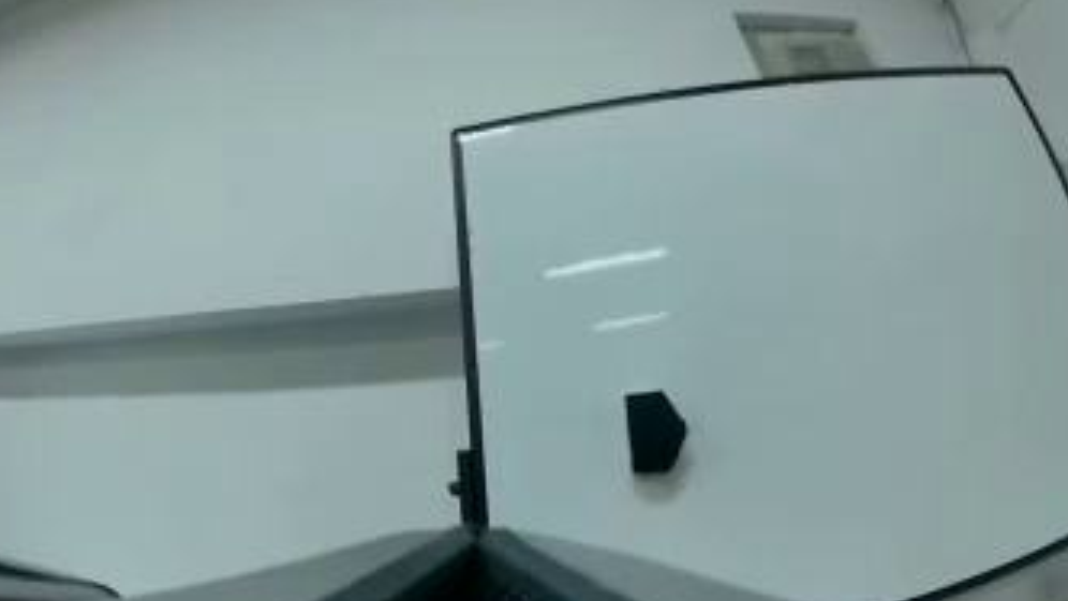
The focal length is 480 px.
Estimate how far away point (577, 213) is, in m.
0.784
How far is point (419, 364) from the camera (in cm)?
106.6
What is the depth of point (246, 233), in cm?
103.6
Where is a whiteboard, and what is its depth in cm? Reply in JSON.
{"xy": [866, 303], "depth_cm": 63.5}
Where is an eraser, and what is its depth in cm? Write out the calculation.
Location: (657, 432)
Opposite edges: (652, 390), (661, 473)
Span in pixels = sqrt((661 - 652)**2 + (473 - 390)**2) = 83 px
Actual span ~ 11.5 cm
Distance from the camera = focal length * actual span / span in pixels = 480 * 11.5 / 83 = 66.5 cm
